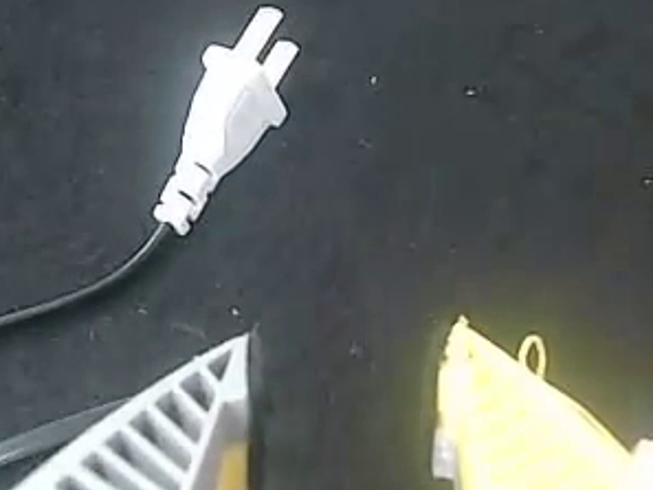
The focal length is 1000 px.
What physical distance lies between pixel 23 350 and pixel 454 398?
0.122m

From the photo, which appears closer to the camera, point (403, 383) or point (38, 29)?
point (403, 383)

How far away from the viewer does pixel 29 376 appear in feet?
0.666

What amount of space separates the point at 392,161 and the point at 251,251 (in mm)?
40

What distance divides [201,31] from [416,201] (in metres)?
0.076

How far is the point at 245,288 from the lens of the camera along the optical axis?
21.3 centimetres

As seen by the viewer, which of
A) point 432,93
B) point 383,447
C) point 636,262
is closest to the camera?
point 383,447

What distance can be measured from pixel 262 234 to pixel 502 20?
8.8 centimetres

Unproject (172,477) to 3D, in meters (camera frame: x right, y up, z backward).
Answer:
(-0.015, -0.023, -0.099)

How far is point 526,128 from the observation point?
0.234m

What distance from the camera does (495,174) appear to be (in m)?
0.227

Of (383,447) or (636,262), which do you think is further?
(636,262)

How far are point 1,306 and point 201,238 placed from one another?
1.72 inches

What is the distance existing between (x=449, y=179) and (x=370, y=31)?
0.050m

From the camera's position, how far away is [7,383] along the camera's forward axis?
0.203 meters

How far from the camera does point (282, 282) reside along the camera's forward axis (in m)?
0.213

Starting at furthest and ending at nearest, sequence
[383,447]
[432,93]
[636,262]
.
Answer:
[432,93], [636,262], [383,447]

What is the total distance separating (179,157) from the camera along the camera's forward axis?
23.3 centimetres

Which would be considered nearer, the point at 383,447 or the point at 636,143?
the point at 383,447

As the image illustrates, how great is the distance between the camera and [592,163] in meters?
0.228

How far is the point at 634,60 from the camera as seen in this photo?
0.245 meters

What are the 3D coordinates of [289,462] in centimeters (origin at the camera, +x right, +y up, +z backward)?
(-0.7, -4.1, -19.2)

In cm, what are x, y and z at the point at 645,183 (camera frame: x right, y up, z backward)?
(7.2, 1.4, -22.4)
